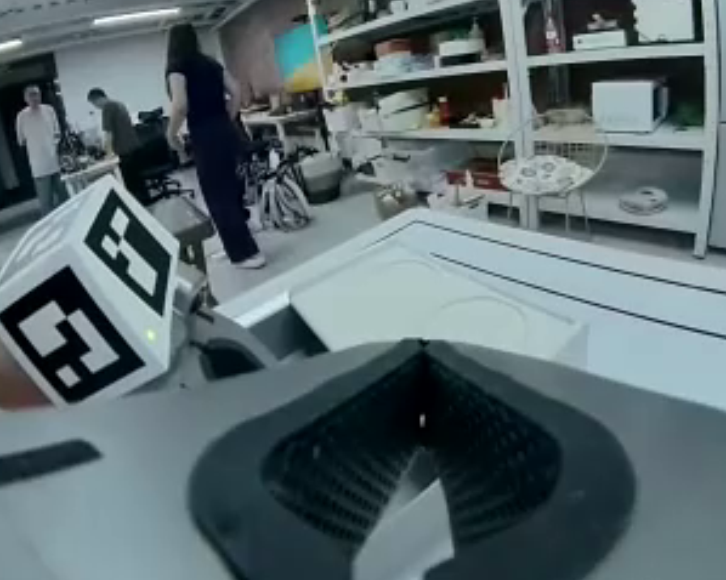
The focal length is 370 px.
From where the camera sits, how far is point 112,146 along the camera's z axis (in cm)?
346.9

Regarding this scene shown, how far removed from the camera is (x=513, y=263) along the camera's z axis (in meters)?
0.471

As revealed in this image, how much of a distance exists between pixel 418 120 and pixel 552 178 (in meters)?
1.315

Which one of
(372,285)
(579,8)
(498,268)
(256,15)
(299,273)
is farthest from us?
(256,15)

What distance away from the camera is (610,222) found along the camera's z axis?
186.8cm

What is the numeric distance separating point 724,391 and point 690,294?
0.138m

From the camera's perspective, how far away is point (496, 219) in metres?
2.293

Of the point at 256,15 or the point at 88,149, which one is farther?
the point at 256,15

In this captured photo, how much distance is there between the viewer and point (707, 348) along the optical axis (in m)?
0.261

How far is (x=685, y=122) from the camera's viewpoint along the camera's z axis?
48.87 inches

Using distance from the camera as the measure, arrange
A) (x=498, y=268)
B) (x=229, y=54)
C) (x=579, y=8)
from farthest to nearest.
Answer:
(x=229, y=54)
(x=579, y=8)
(x=498, y=268)

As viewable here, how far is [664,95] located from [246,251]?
8.967 ft

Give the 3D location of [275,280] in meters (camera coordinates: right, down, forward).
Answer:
(-0.140, -0.013, 0.604)

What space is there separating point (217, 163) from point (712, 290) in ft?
8.123

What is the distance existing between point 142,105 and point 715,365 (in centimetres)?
668.2

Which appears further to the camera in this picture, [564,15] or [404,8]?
[404,8]

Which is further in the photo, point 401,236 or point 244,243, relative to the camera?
point 244,243

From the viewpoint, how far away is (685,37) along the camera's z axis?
90.5 cm

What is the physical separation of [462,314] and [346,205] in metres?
2.926

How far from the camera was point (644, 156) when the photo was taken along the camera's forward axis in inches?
69.14

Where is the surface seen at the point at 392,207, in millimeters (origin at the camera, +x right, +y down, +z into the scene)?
(191, -553, 2454)

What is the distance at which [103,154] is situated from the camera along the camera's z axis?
3670 millimetres

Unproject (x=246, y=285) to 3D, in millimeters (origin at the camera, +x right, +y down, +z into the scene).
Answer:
(-728, -12, 2351)
